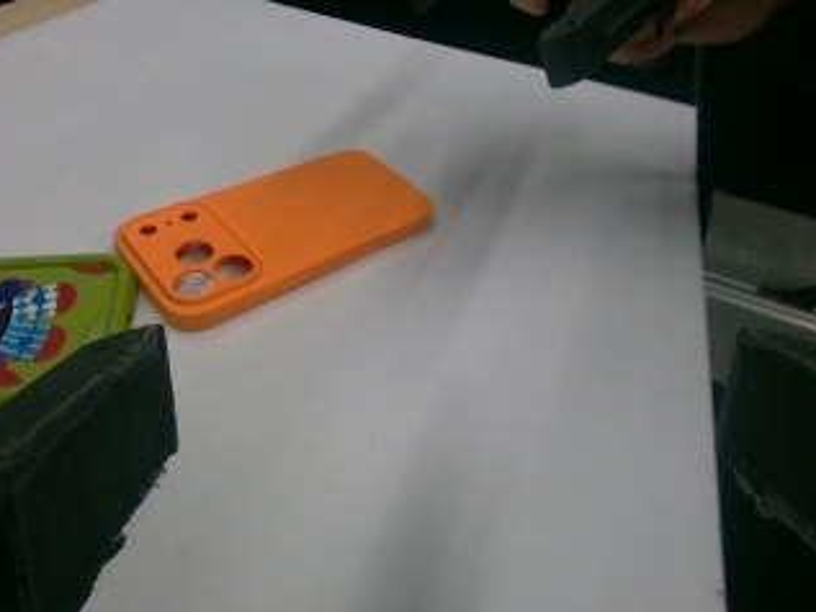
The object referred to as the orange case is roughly 6.0 inches long.
